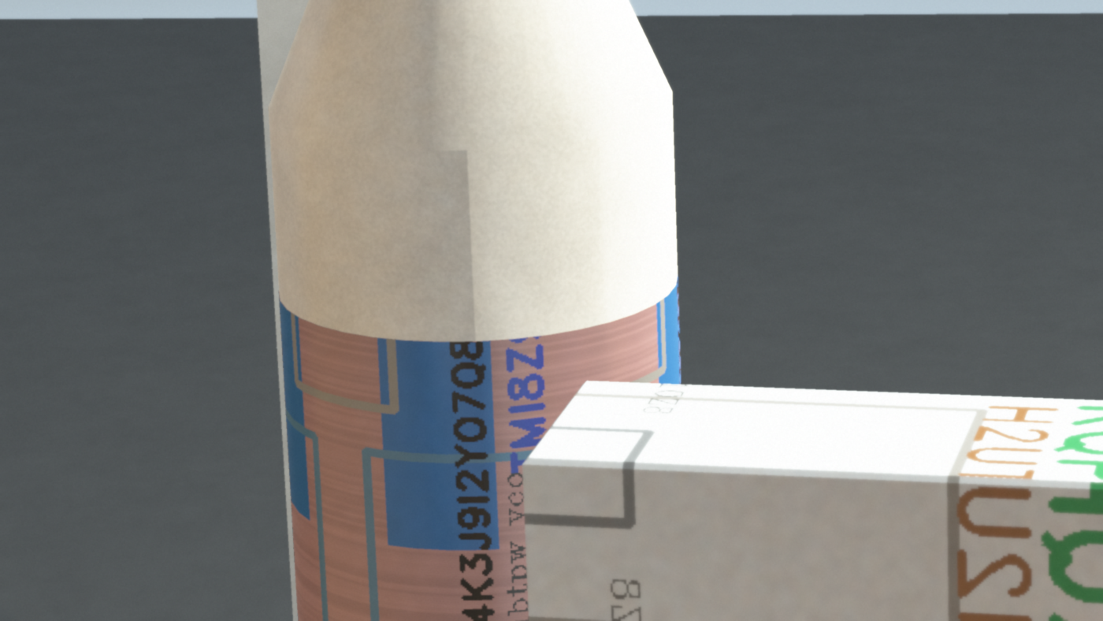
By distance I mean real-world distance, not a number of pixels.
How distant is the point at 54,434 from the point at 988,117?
1391 mm

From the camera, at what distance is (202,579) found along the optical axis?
323.0 cm

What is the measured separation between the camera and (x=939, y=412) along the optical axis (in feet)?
1.91

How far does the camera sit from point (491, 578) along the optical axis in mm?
750

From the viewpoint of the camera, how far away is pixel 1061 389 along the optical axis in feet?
11.87

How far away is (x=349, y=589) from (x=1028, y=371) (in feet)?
9.67

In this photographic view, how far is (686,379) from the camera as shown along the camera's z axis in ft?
12.10

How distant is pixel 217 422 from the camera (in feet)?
11.86

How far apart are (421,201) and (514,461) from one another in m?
0.05

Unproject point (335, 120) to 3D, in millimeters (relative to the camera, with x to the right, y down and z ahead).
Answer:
(-39, -35, 736)

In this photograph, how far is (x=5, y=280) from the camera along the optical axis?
160.92 inches

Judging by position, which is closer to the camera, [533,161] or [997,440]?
[997,440]

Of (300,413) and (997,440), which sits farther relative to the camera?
(300,413)

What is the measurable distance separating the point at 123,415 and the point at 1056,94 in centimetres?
145.2

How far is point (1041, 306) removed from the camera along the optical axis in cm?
386.6

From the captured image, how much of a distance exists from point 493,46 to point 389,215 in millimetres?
36

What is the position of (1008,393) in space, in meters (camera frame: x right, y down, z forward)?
(0.406, 0.074, 3.612)

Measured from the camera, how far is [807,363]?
12.200 feet

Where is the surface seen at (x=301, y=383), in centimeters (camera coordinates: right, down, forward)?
(-4.7, 1.4, 76.0)

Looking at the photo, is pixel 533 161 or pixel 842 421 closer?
pixel 842 421
